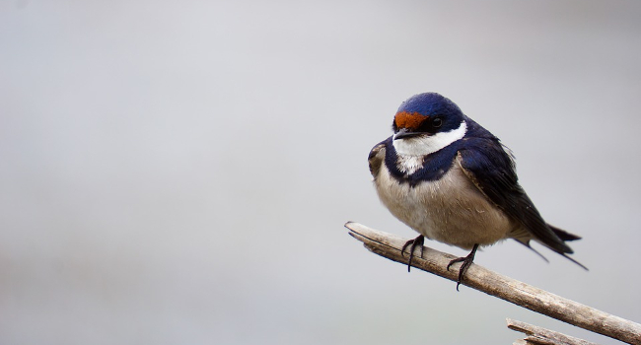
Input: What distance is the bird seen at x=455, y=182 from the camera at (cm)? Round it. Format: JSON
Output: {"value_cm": 44}
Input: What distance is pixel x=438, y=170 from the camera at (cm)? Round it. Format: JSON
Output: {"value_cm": 44}
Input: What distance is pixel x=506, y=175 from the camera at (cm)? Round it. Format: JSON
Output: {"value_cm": 46}
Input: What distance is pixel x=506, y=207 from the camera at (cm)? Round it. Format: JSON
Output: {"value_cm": 45}
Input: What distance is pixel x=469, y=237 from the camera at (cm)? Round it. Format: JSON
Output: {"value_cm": 45}
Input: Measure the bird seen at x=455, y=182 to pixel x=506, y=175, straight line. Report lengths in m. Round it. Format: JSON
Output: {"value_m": 0.03}
